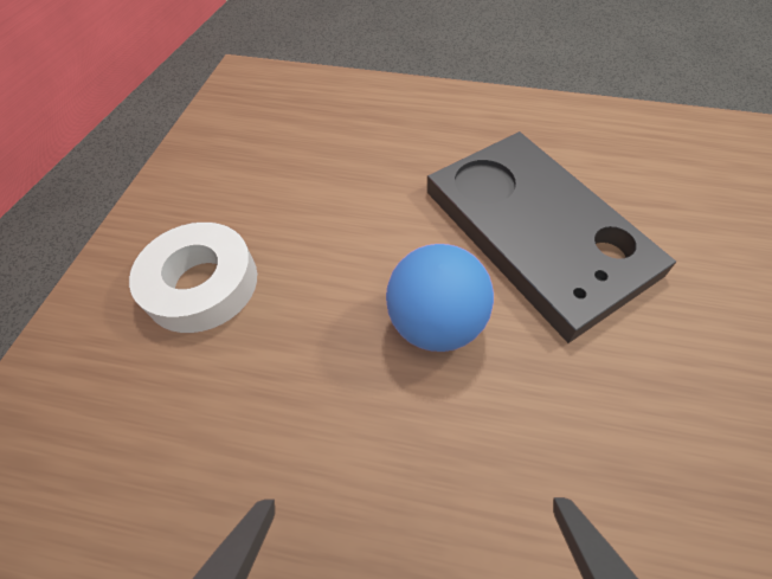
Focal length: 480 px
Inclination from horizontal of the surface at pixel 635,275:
0 deg
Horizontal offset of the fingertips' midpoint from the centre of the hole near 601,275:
17.2 centimetres
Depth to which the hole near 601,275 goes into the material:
0.8 centimetres
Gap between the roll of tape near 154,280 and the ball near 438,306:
8.5 centimetres
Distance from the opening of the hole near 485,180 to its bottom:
0.5 centimetres
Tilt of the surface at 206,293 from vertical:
90 deg
